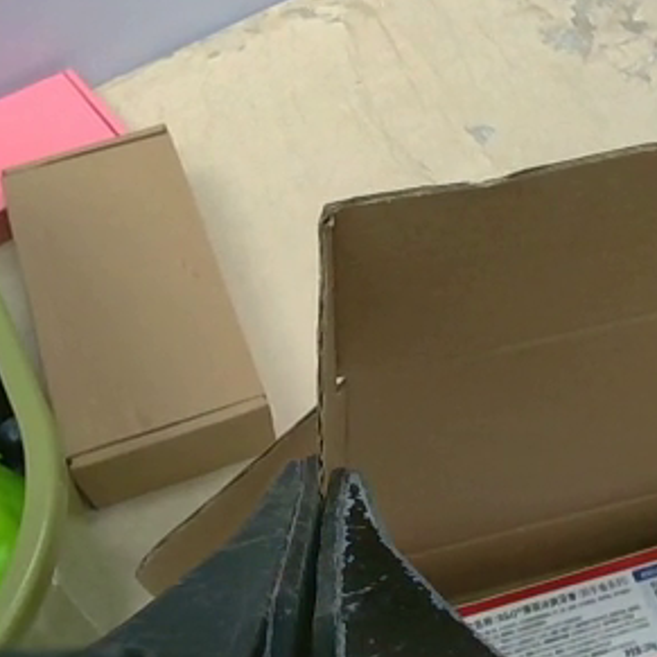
Q: width of the paper box near (156,393)?
A: 8.8 centimetres
